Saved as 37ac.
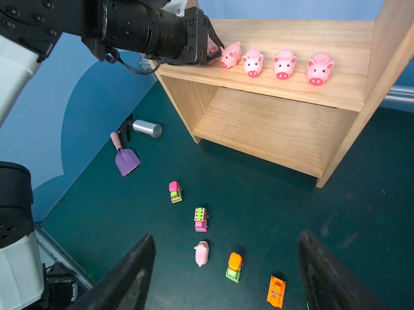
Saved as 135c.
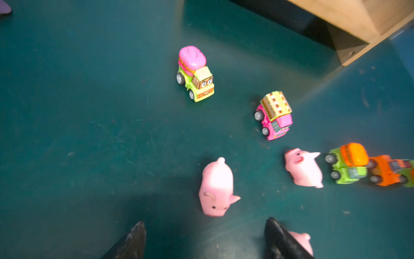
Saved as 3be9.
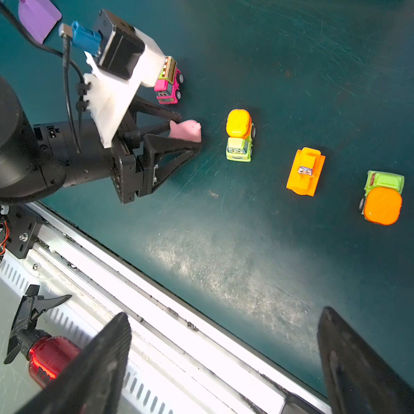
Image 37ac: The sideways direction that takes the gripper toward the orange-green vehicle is right.
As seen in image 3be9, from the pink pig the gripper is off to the right.
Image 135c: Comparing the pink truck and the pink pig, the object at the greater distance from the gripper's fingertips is the pink truck.
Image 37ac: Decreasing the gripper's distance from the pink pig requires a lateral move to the right.
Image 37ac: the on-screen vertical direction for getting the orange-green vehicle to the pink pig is up
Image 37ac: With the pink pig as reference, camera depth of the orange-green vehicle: farther.
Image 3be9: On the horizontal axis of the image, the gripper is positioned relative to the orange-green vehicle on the left.
